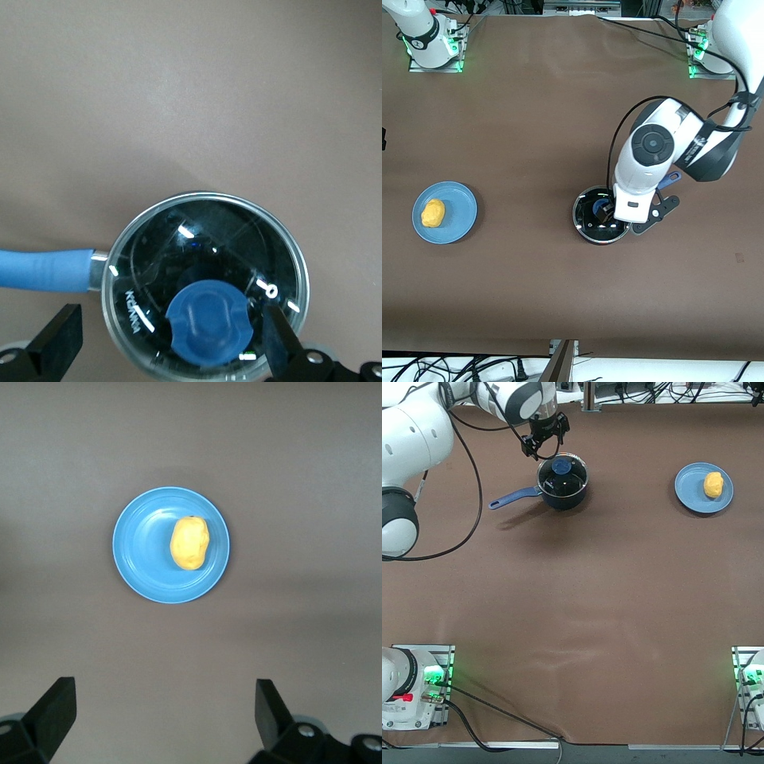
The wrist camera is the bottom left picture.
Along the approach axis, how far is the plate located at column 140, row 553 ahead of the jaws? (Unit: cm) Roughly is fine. 38 cm forward.
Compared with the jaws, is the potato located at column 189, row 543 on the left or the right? Should be right.
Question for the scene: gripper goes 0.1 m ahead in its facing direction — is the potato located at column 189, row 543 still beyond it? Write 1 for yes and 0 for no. 1
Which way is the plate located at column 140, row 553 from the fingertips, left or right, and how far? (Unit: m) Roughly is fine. My estimate is 0.07 m to the left.
